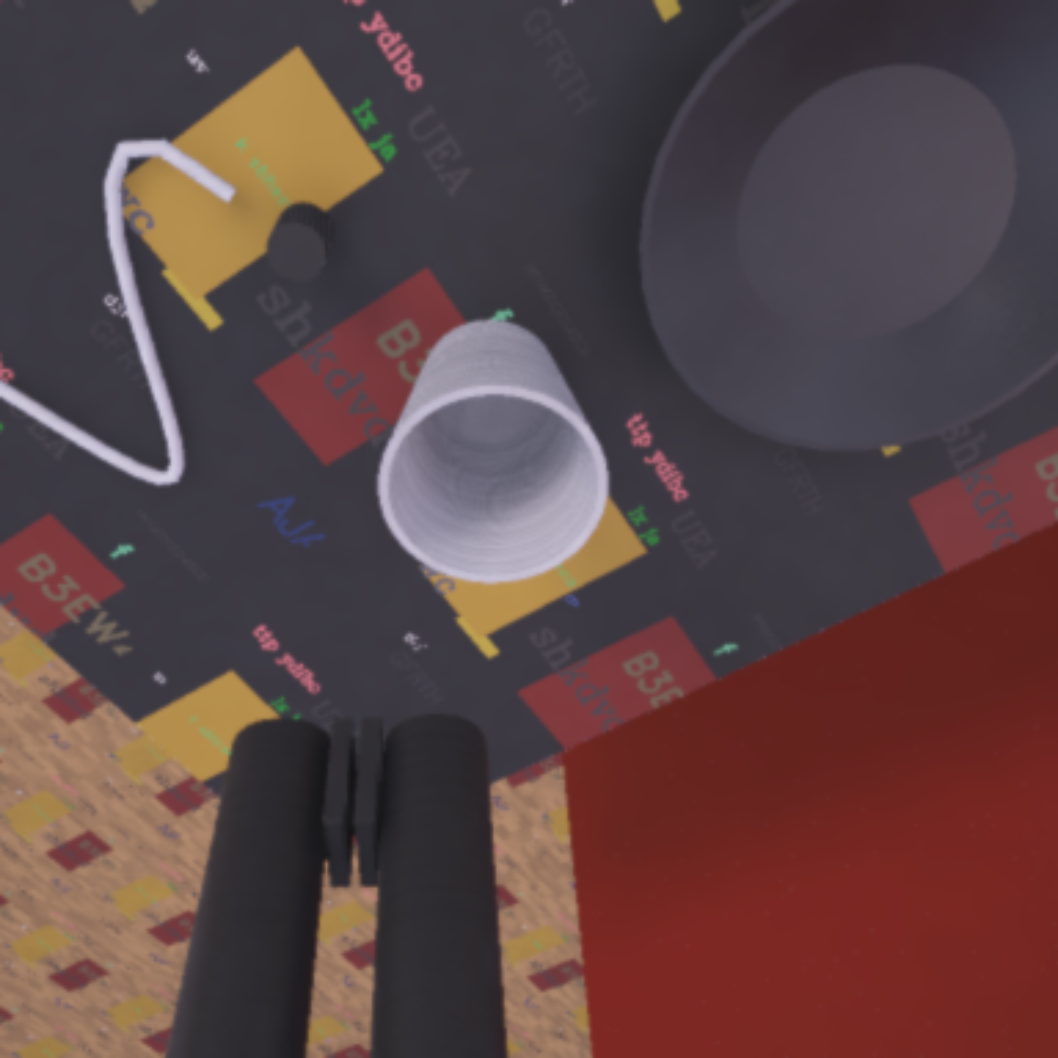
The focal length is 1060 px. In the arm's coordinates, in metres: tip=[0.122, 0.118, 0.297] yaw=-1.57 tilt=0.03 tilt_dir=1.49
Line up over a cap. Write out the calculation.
Cap: at (298, 241)
Where the gripper would land: (431, 156)
Offset right in the picture ≈ -0.044 m
Offset up in the picture ≈ -0.022 m
Picture right, in the arm's axes = (cos(yaw), sin(yaw)) = (cos(-1.57), sin(-1.57)) = (0.001, -1.000)
Picture up, in the arm's axes = (-sin(yaw), cos(yaw)) = (1.000, 0.001)
Move = offset right × picture right + offset up × picture up = -0.044 × (0.001, -1.000) + (-0.022) × (1.000, 0.001) = (-0.022, 0.044) m
Goal = tip + move = (0.122, 0.118) + (-0.022, 0.044) = (0.100, 0.162) m
Length of the move = √((-0.022)² + 0.044²) = 0.049 m
Lined up before moving (within 0.02 m)? 0.049 ≥ 0.02, so no
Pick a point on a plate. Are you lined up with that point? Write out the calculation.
Plate: at (896, 210)
Where the gripper would land: (431, 156)
Offset right in the picture ≈ 0.162 m
Offset up in the picture ≈ -0.017 m
Picture right, in the arm's axes = (cos(yaw), sin(yaw)) = (cos(-1.57), sin(-1.57)) = (0.001, -1.000)
Picture up, in the arm's axes = (-sin(yaw), cos(yaw)) = (1.000, 0.001)
Move = offset right × picture right + offset up × picture up = 0.162 × (0.001, -1.000) + (-0.017) × (1.000, 0.001) = (-0.017, -0.162) m
Goal = tip + move = (0.122, 0.118) + (-0.017, -0.162) = (0.105, -0.044) m
Length of the move = √((-0.017)² + (-0.162)²) = 0.163 m
Lined up (within 0.02 m)? 0.163 ≥ 0.02, so no
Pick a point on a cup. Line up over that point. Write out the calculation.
Cup: at (491, 458)
Where the gripper would land: (431, 156)
Offset right in the picture ≈ 0.022 m
Offset up in the picture ≈ -0.110 m
Picture right, in the arm's axes = (cos(yaw), sin(yaw)) = (cos(-1.57), sin(-1.57)) = (0.001, -1.000)
Picture up, in the arm's axes = (-sin(yaw), cos(yaw)) = (1.000, 0.001)
Move = offset right × picture right + offset up × picture up = 0.022 × (0.001, -1.000) + (-0.110) × (1.000, 0.001) = (-0.110, -0.022) m
Goal = tip + move = (0.122, 0.118) + (-0.110, -0.022) = (0.012, 0.096) m
Length of the move = √((-0.110)² + (-0.022)²) = 0.112 m
Lined up before moving (within 0.02 m)? 0.112 ≥ 0.02, so no
